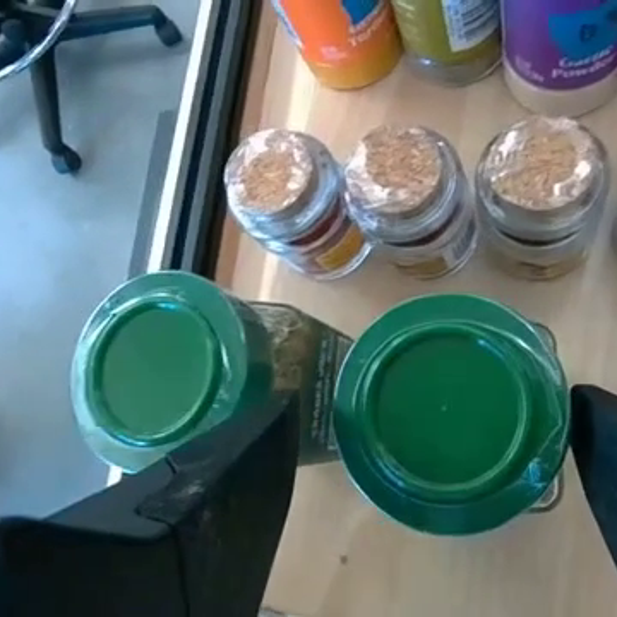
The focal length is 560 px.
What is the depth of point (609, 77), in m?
0.20
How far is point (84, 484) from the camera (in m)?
1.17
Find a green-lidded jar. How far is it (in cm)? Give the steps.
Position in the image: (446, 412)
Edges: (451, 295), (451, 535)
Apparent size = 535 - 295 = 240 px
True size ≈ 4.3 cm
Depth = focal length * true size / apparent size = 560 * 4.3 / 240 = 10.0 cm
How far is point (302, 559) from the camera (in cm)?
20.7
